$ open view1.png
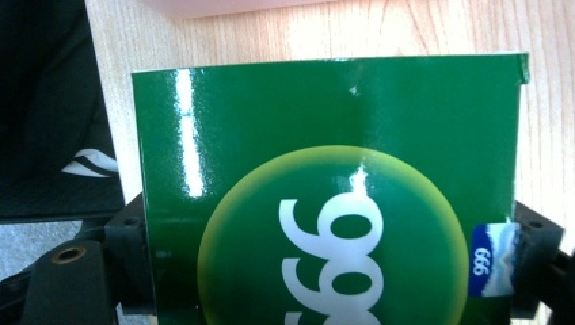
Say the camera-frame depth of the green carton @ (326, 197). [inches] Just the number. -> 2.5
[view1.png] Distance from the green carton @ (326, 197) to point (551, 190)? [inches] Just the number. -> 5.5
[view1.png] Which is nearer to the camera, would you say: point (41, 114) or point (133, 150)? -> point (133, 150)
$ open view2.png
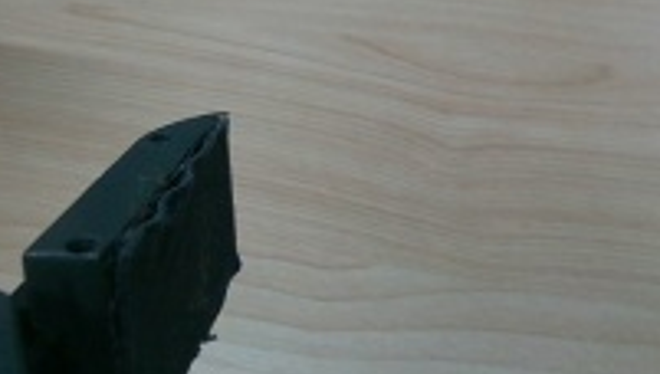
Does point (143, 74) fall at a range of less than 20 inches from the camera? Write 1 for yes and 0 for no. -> 1
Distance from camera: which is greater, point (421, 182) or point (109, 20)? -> point (109, 20)
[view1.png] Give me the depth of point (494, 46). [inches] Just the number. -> 5.2
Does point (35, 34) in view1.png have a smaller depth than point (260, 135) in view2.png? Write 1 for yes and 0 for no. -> 1
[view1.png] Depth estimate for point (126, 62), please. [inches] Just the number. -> 5.1
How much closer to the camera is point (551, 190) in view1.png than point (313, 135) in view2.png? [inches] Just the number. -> 4.0
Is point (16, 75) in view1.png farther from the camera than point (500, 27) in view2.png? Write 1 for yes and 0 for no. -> 0
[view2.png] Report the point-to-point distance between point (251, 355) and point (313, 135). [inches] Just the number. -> 3.1
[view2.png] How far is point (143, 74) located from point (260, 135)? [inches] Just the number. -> 2.3
